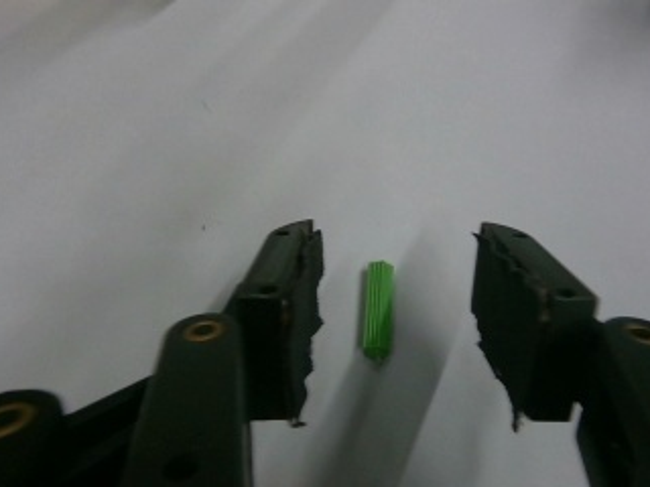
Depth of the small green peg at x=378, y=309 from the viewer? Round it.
11 cm.
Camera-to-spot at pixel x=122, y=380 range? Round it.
11 cm.
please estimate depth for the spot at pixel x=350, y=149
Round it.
14 cm.
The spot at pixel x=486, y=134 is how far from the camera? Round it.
15 cm.
